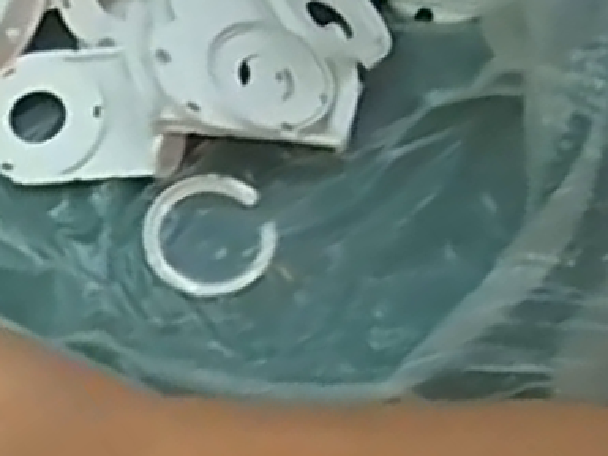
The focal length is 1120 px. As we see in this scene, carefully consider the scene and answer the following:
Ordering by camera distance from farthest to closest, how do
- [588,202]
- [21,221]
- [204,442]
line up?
[21,221] → [588,202] → [204,442]

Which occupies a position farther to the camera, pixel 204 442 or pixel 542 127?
pixel 542 127

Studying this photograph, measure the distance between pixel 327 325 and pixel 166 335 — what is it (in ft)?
0.20

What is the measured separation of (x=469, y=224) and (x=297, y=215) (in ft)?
0.22

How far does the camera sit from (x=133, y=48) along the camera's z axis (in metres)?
0.44

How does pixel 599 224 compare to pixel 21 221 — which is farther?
pixel 21 221

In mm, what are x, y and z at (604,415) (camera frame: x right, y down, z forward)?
(99, 63, 383)

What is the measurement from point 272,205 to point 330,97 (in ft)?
0.16

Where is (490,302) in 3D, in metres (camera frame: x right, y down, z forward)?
(0.065, 0.026, 0.399)

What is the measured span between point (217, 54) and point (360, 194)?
7.9 cm

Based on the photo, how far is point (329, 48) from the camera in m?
0.46

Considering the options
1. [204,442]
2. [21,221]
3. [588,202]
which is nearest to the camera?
[204,442]

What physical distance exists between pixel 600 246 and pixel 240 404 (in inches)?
5.21

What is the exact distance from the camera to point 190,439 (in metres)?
0.34

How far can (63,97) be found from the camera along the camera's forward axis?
451mm

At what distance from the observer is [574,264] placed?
38.8 cm

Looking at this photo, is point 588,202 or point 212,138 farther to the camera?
point 212,138

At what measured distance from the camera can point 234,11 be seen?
44.9cm

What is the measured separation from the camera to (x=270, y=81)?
0.45 metres

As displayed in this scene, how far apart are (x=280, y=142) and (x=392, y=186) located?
48 millimetres

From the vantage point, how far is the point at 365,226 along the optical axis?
0.44 metres

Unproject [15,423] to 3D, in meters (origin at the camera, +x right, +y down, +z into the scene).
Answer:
(-0.086, 0.058, 0.327)

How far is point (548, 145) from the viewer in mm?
400
